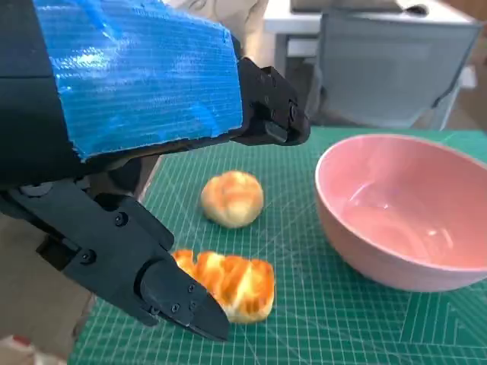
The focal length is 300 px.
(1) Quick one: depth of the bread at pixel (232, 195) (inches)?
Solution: about 14.2 inches
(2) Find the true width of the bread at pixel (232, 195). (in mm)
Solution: about 78 millimetres
